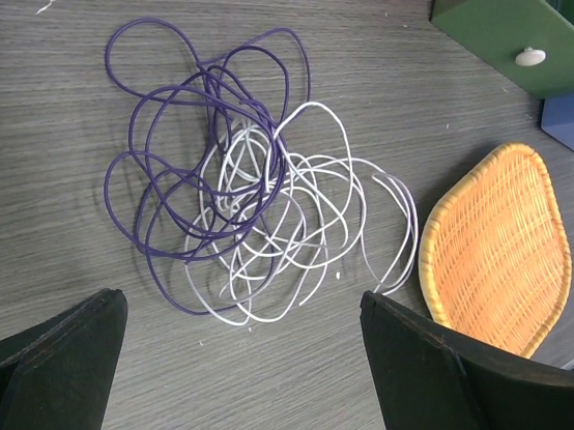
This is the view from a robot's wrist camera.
[request] What's the distance to the green box @ <495, 30> from the camera position?
1) 32.6 cm
2) 15.2 cm
3) 150.0 cm
4) 69.9 cm
[reply] 1) 32.6 cm
[request] Looking at this frame, should the TCP go left to align with the blue box @ <563, 111>?
1) No
2) Yes
[reply] 1) No
[request] Camera distance of the blue box @ <563, 111>?
1) 39.8 cm
2) 22.8 cm
[reply] 1) 39.8 cm
[request] Identify whether the green box @ <495, 30> is left or right of the gripper in the image.
1) left
2) right
[reply] 2) right
